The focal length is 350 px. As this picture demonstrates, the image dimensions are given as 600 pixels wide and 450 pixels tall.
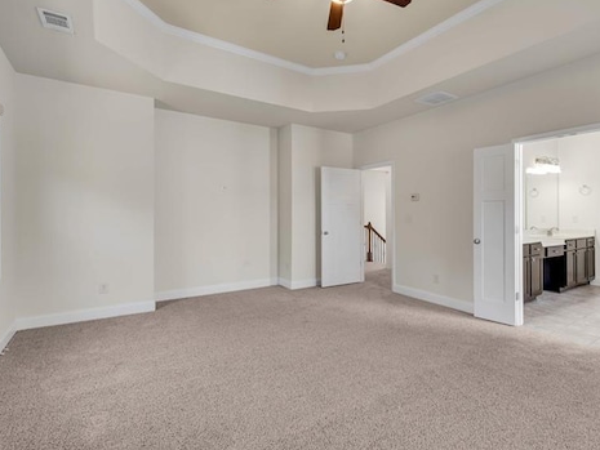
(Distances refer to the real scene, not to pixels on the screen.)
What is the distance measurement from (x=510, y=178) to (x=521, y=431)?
8.93ft

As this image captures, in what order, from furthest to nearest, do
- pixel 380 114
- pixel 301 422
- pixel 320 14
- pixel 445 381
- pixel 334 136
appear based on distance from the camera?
pixel 334 136
pixel 380 114
pixel 320 14
pixel 445 381
pixel 301 422

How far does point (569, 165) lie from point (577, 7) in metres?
4.78

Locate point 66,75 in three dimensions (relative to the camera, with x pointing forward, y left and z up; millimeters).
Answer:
(4005, 2545, 1654)

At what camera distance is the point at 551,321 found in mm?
3989

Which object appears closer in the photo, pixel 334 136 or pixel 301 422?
pixel 301 422

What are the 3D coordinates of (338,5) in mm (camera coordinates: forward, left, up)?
(2683, -313, 1734)

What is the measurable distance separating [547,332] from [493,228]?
1227 millimetres

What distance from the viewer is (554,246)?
5.09 m

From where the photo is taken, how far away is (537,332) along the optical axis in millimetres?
3662

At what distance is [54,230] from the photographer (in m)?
4.27

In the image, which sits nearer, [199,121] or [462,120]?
[462,120]

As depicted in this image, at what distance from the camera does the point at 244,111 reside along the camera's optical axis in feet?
16.8

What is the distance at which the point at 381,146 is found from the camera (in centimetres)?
580

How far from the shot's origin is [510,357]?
304 centimetres

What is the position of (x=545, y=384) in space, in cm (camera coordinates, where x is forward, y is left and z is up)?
(255, -184, -119)

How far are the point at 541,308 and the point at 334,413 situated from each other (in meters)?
3.73

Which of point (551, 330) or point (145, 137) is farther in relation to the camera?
point (145, 137)

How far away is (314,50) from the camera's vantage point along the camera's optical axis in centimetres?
427

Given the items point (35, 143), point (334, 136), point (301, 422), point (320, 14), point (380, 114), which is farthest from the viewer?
point (334, 136)

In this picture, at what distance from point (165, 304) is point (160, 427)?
298 centimetres

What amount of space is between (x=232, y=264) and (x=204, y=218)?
89cm

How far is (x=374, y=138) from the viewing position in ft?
19.5
